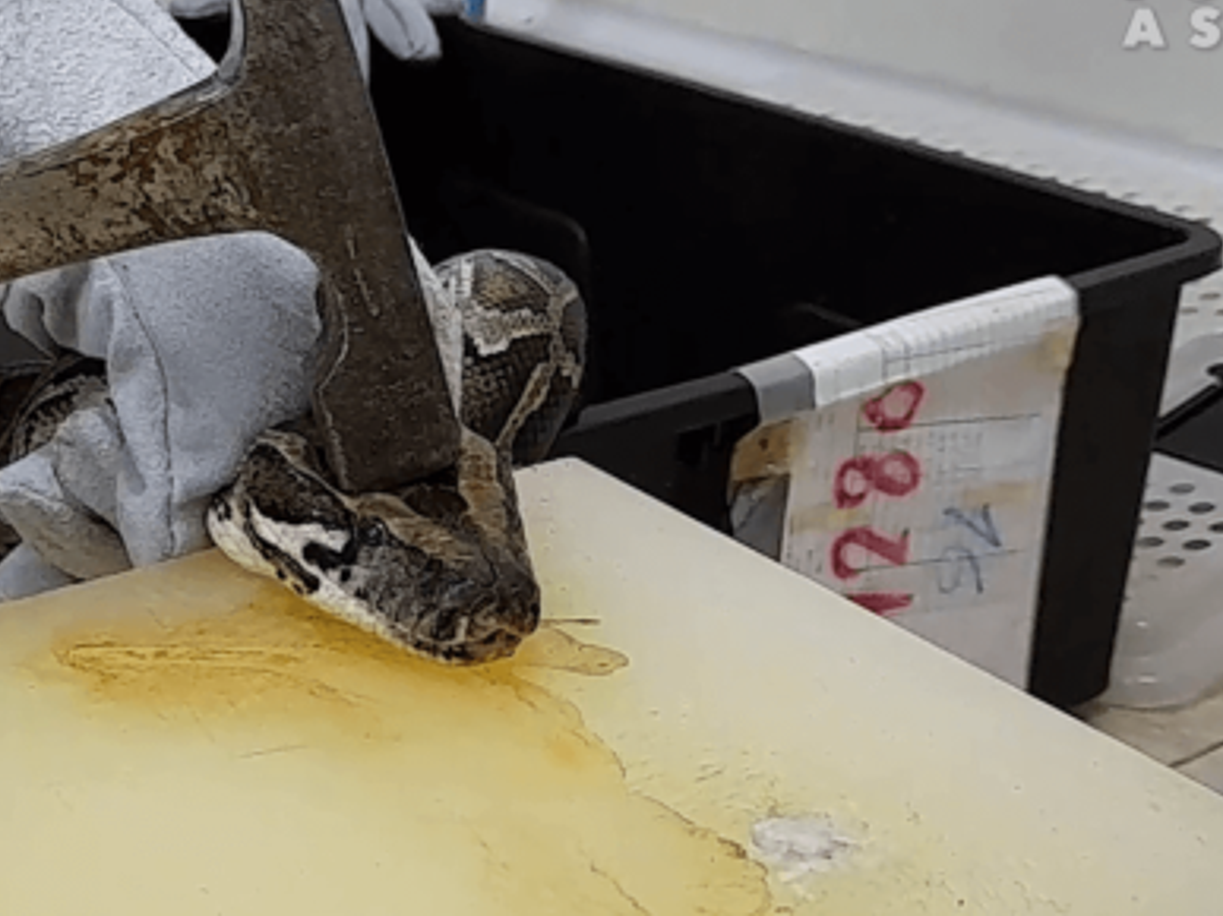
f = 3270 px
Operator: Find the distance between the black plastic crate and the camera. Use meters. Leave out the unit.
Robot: 1.41
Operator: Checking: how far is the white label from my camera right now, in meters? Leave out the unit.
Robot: 1.13
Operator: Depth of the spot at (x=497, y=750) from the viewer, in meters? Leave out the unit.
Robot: 0.83
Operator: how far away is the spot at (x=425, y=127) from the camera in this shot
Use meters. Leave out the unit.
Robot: 1.58
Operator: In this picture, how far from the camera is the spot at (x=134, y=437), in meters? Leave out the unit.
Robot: 0.91
